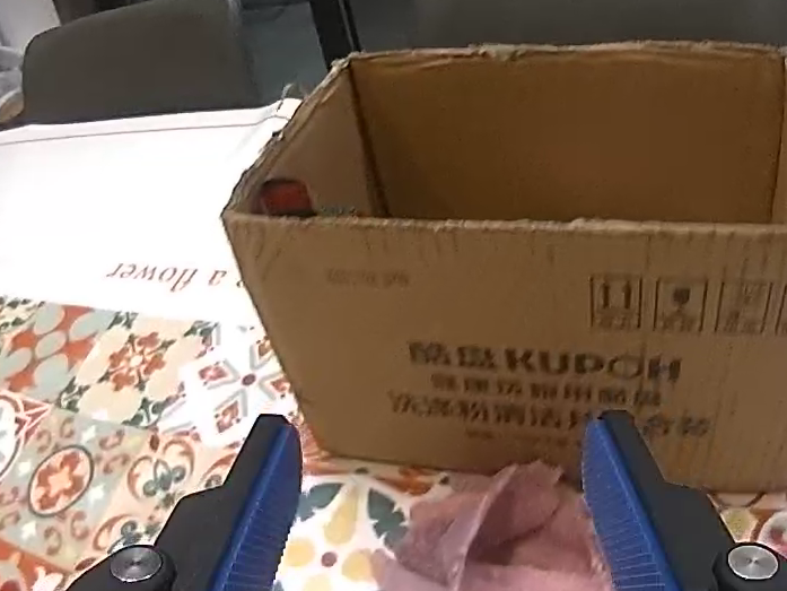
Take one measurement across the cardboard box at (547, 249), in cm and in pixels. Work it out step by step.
Physical size ≈ 19.0 cm
Edge pixels: (532, 458), (563, 47)
Size in pixels = sqrt((563 - 532)^2 + (458 - 47)^2) = 412 px
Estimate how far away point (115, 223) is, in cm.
56.1
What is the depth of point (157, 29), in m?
0.716
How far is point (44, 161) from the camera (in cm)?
70.2
